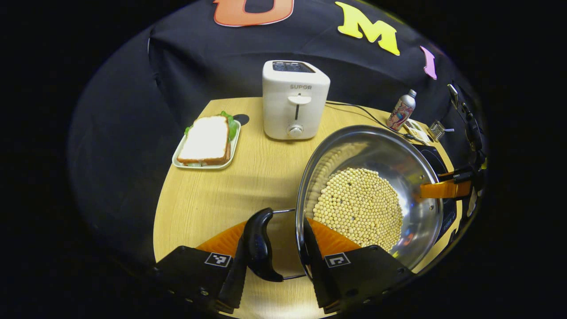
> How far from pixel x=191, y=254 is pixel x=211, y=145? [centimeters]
21.3
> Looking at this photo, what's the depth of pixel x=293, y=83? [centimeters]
18.6
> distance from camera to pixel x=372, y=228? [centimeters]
14.8
